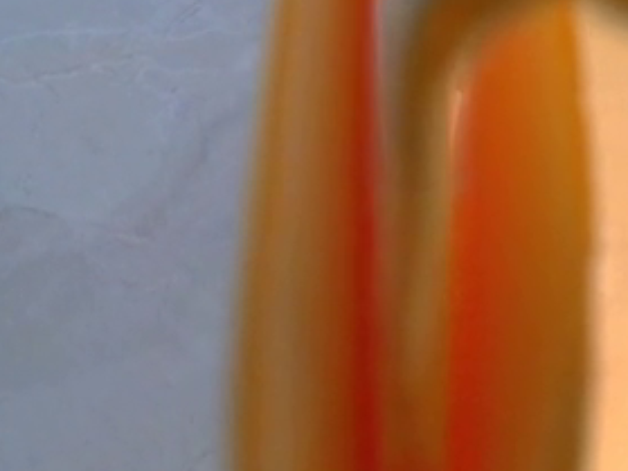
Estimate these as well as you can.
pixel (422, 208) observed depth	103 millimeters
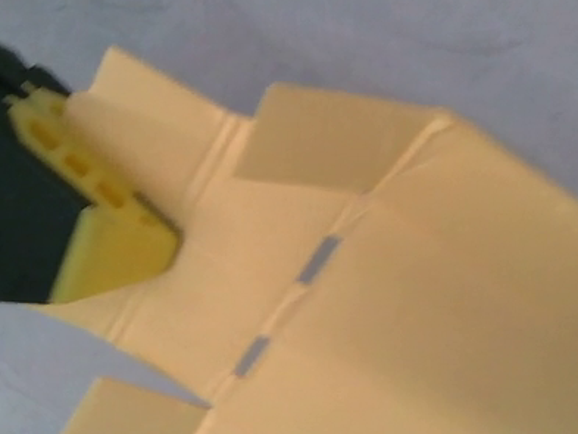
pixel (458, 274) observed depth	181 millimeters
